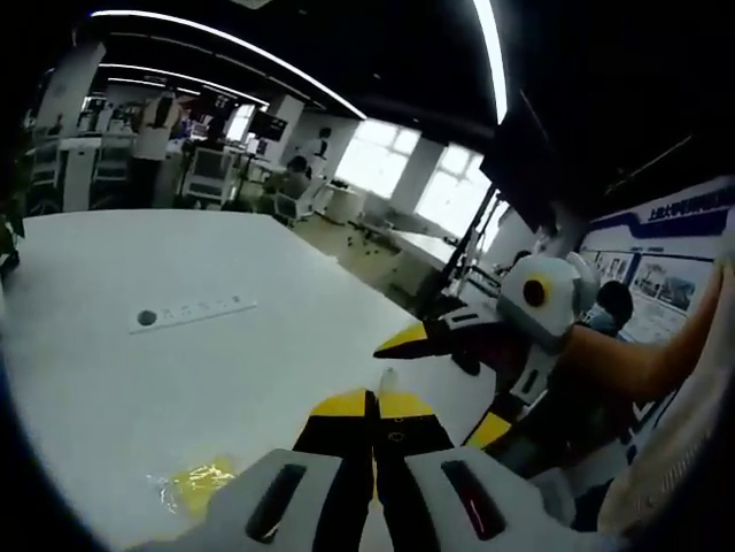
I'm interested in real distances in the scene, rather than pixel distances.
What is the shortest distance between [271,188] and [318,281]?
3.522 metres

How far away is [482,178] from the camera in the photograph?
13.743 feet

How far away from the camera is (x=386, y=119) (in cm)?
482.2

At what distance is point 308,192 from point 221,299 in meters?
2.707

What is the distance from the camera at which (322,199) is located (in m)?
4.677

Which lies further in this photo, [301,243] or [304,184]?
[304,184]

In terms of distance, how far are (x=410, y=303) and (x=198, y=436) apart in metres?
2.916

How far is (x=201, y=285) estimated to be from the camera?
0.446 metres

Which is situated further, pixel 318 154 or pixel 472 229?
pixel 318 154

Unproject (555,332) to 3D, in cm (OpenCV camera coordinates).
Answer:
(14.6, 4.5, 15.0)

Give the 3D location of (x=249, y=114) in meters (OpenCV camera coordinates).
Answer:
(-3.226, -4.266, 4.788)

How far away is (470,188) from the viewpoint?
4.350m

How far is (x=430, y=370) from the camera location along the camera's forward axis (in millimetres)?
556

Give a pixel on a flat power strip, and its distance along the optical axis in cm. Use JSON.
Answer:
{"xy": [190, 311], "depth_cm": 36.9}

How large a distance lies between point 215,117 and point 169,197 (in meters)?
1.193

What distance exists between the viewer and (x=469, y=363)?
63.3cm

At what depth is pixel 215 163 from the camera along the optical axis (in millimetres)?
1876

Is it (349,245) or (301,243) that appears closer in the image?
(301,243)
